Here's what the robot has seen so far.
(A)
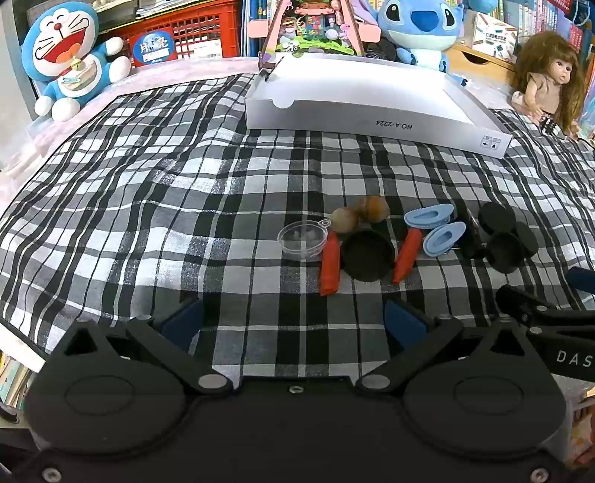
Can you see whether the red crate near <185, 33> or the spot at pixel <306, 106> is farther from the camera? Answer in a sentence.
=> Of the red crate near <185, 33> and the spot at pixel <306, 106>, the more distant from the viewpoint is the red crate near <185, 33>.
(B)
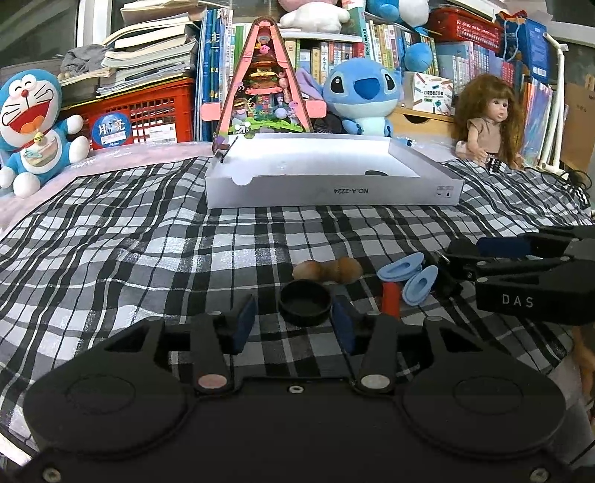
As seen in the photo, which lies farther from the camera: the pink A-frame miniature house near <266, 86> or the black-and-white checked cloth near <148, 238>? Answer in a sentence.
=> Between the pink A-frame miniature house near <266, 86> and the black-and-white checked cloth near <148, 238>, the object deeper in the scene is the pink A-frame miniature house.
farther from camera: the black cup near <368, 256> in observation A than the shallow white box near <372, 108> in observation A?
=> No.
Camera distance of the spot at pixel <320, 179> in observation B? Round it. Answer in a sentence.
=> The distance between the camera and the spot at pixel <320, 179> in observation B comes out to 27 centimeters.
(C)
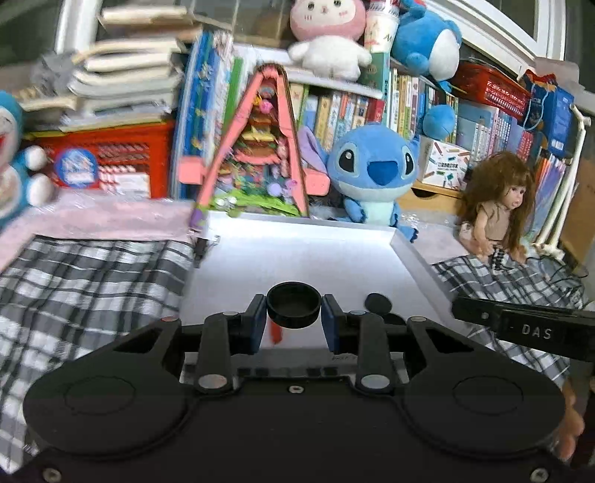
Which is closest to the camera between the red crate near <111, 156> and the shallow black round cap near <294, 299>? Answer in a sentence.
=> Between the red crate near <111, 156> and the shallow black round cap near <294, 299>, the one closer to the camera is the shallow black round cap.
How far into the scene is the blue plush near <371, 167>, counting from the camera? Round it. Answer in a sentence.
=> In this image, the depth of the blue plush near <371, 167> is roughly 38 centimeters.
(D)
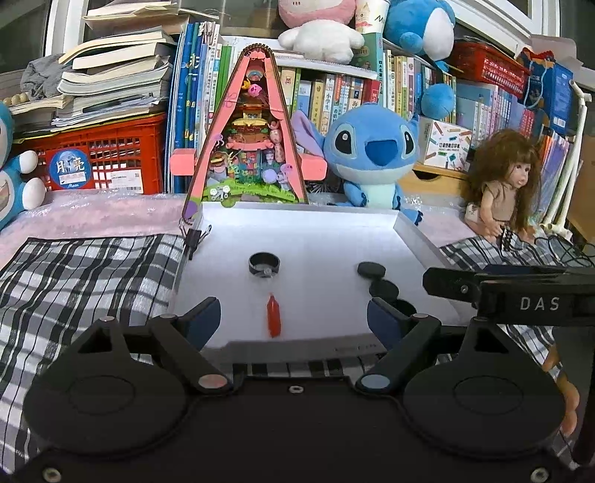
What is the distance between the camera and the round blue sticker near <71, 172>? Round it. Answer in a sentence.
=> In this image, the depth of the round blue sticker near <71, 172> is roughly 38 centimeters.
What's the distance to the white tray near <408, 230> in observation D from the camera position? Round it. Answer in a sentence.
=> The distance between the camera and the white tray near <408, 230> in observation D comes out to 39 centimeters.
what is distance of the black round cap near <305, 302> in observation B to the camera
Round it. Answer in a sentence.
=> The image puts the black round cap near <305, 302> in observation B at a depth of 17 centimeters.
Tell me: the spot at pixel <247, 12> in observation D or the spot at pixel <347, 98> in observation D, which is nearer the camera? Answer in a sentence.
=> Between the spot at pixel <247, 12> in observation D and the spot at pixel <347, 98> in observation D, the one closer to the camera is the spot at pixel <347, 98> in observation D.
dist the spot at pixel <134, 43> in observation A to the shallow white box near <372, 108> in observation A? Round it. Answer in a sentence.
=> The vector from the spot at pixel <134, 43> in observation A to the shallow white box near <372, 108> in observation A has a length of 55 centimeters.
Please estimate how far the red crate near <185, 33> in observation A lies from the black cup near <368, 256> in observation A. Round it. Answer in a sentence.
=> Going straight from the red crate near <185, 33> in observation A to the black cup near <368, 256> in observation A covers 56 centimeters.
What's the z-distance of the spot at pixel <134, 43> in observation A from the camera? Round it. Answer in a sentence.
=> Relative to the camera, the spot at pixel <134, 43> in observation A sits at a depth of 42 centimeters.
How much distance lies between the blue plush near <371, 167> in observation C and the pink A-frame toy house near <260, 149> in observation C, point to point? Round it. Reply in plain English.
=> Straight-line distance, the blue plush near <371, 167> in observation C to the pink A-frame toy house near <260, 149> in observation C: 16 centimeters.
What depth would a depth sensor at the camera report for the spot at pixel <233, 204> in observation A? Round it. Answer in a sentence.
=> The distance from the camera to the spot at pixel <233, 204> in observation A is 20 centimeters.
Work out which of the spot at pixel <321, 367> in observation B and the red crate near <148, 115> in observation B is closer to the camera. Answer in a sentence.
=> Depth-wise, of the spot at pixel <321, 367> in observation B and the red crate near <148, 115> in observation B, the nearer is the spot at pixel <321, 367> in observation B.
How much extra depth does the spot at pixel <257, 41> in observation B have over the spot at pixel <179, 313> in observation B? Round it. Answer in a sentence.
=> From the viewpoint, the spot at pixel <257, 41> in observation B is farther than the spot at pixel <179, 313> in observation B by approximately 22 centimeters.
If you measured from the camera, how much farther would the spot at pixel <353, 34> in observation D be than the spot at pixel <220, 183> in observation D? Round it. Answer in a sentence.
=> Along the depth axis, the spot at pixel <353, 34> in observation D lies beyond the spot at pixel <220, 183> in observation D by 6 centimeters.
